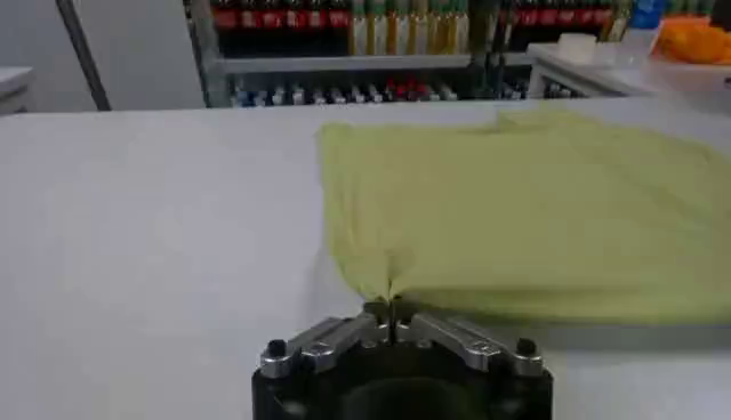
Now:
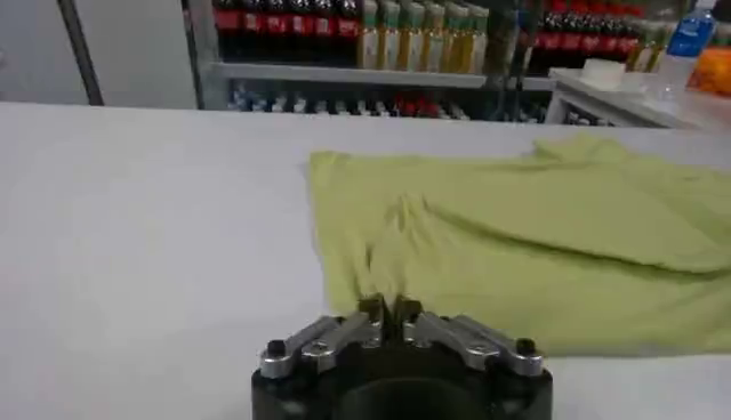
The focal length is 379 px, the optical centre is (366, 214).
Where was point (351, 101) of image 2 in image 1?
[345, 86]
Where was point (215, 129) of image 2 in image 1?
[239, 123]
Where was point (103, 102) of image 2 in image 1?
[109, 105]
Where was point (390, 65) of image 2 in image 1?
[380, 51]
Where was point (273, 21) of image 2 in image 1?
[268, 17]
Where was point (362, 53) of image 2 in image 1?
[353, 41]
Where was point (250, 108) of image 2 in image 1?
[251, 101]
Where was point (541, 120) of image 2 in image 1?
[524, 93]
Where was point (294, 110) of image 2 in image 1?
[293, 99]
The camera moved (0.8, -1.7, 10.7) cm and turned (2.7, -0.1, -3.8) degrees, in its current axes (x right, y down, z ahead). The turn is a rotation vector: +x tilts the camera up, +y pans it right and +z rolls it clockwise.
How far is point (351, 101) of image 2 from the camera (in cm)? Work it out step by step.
Same point in image 1: (345, 86)
Lens distortion: small
Corrected for the turn = (345, 86) rotated by (-2.7, 0.1, 3.8) degrees = (354, 105)
Disparity in y = 105 - 101 = 4 px, too small to triangulate
Estimated depth ≈ 141.6 cm
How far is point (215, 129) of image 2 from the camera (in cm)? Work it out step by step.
Same point in image 1: (239, 123)
Lens distortion: small
Corrected for the turn = (239, 123) rotated by (-2.7, 0.1, 3.8) degrees = (247, 134)
Disparity in x = 247 - 215 = 32 px
Pixels from centre = 247 - 366 = -119 px
Depth = (focal length * move right - pixels from centre * move ahead) / disparity = (379 * 0.8 - (-119) * 10.7) / 32 = (303.2 - (-1273.3)) / 32 = 1576.5 / 32 = 49.3 cm
